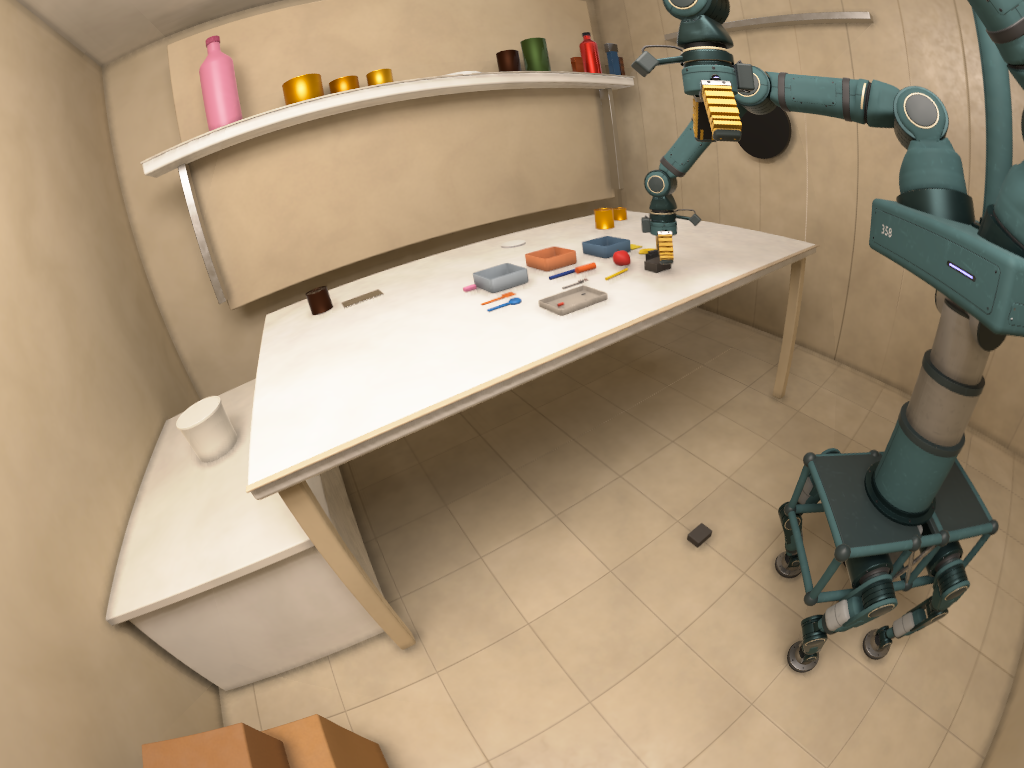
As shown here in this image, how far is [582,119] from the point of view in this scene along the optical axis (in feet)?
7.226

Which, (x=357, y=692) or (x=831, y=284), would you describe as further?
(x=831, y=284)

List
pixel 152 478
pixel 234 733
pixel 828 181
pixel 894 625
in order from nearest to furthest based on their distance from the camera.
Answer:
1. pixel 234 733
2. pixel 894 625
3. pixel 152 478
4. pixel 828 181

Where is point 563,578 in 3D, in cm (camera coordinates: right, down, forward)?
(15.8, 59.7, 116.4)

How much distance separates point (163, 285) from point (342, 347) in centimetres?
158.6

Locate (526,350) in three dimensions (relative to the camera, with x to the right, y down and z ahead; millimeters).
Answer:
(29, -68, 836)

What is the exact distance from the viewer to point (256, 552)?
2.457 ft

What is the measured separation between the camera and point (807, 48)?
3.867ft

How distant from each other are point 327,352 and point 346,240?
110.1 centimetres

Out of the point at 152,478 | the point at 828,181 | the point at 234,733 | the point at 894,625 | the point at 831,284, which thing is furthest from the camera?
the point at 831,284

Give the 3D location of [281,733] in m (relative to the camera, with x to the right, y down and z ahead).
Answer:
(-0.472, 0.716, 0.532)

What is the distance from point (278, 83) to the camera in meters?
1.347

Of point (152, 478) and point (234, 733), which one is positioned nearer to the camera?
point (234, 733)

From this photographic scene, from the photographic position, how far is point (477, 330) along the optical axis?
3.168ft

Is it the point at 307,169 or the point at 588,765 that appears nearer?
the point at 588,765

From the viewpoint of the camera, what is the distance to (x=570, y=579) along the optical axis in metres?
1.156

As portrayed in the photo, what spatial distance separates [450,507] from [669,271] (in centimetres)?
112.7

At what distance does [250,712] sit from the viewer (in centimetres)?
78.7

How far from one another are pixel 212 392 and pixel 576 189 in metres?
2.542

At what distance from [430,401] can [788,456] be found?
144.2 centimetres

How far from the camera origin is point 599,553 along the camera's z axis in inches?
48.05

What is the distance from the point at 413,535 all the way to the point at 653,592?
0.847 m

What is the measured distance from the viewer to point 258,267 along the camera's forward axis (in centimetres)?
167.6
